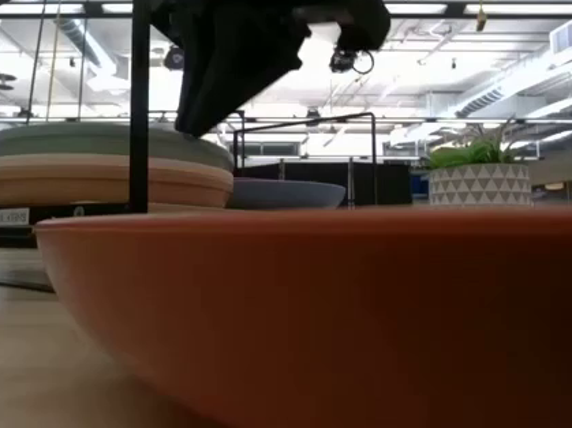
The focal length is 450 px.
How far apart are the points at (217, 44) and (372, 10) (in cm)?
10.7
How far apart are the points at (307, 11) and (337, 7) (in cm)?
2.0
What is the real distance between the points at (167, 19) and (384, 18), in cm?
17.9
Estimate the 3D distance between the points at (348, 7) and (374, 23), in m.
0.020
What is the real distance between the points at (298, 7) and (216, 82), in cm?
6.2
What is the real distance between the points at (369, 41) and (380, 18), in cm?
1.2
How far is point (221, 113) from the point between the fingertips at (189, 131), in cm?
2.3
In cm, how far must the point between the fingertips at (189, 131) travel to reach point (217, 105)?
2.5
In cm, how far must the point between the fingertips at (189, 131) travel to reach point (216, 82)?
3.6
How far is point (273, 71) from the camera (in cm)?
27.6
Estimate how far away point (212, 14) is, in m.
0.289
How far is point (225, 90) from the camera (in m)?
0.267
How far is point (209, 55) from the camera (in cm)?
28.8
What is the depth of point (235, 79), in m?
0.269
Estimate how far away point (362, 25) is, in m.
0.219
